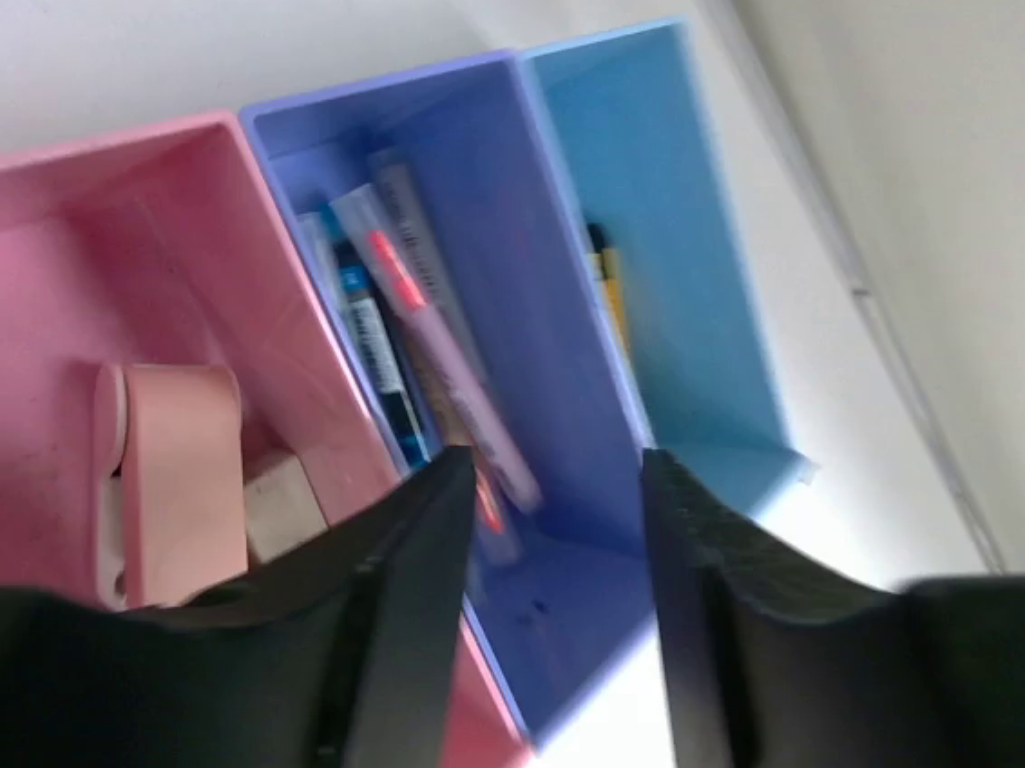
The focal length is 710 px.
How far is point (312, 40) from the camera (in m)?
0.22
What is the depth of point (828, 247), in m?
0.44
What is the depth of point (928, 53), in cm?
35.7
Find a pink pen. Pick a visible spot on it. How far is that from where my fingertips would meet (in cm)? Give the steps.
Where the fingertips would meet: at (556, 462), depth ≈ 14.9 cm
Pink pen: at (421, 316), depth ≈ 22.6 cm
Ahead = object depth − fingertip depth = 22.6 − 14.9 = 7.7 cm
Right of the fingertips ≈ -4.6 cm
Down from the fingertips ≈ -3.8 cm
Straight-line distance = √(ahead² + right² + down²) = √(7.7² + (-4.6)² + (-3.8)²) = 9.7 cm
